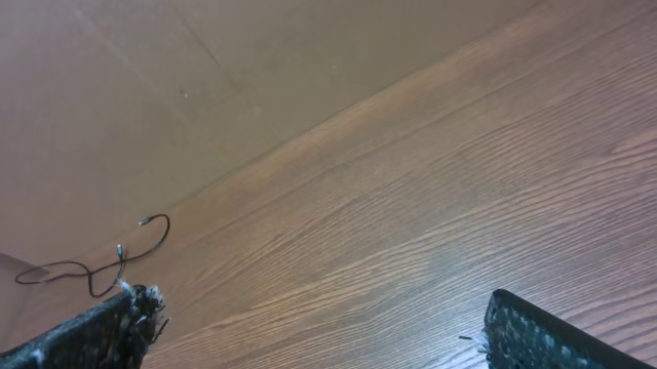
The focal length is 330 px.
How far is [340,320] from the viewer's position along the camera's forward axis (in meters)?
0.480

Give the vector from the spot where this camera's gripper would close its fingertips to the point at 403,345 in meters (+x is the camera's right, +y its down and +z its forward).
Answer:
(0.100, 0.172, 0.327)

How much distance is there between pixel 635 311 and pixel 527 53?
1.530 feet

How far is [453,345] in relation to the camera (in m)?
0.397

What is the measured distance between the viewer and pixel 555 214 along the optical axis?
428 millimetres

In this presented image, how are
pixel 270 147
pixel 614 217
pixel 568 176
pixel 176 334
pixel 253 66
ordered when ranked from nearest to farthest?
pixel 614 217 < pixel 568 176 < pixel 176 334 < pixel 253 66 < pixel 270 147

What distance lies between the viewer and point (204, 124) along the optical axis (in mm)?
737

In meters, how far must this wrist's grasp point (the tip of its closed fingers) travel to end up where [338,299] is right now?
0.430

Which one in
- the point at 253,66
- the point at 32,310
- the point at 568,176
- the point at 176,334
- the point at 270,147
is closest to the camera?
the point at 568,176

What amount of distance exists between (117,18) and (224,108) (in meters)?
0.238

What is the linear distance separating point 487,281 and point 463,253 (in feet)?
0.155

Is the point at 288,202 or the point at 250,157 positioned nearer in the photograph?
the point at 288,202

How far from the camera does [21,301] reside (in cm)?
94.0

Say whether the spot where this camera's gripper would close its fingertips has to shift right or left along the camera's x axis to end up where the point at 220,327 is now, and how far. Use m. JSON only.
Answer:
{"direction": "left", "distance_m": 0.181}

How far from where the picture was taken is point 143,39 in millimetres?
597

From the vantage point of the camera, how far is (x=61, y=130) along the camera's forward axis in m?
0.685

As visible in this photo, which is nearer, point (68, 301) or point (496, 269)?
point (496, 269)

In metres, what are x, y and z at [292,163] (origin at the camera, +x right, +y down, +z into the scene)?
(-0.075, -0.044, 0.746)

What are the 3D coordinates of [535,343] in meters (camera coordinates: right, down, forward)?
(0.047, 0.036, 0.074)

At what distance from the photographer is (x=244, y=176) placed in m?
0.801

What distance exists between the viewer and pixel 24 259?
923mm

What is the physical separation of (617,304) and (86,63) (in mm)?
864

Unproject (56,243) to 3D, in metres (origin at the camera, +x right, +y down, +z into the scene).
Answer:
(-0.735, 0.165, 0.902)

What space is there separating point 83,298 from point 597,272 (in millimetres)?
1026

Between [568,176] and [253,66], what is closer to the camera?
[568,176]

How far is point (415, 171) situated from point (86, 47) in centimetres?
62.2

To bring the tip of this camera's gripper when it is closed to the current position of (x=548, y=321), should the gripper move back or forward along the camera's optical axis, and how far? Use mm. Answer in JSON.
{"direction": "back", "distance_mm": 22}
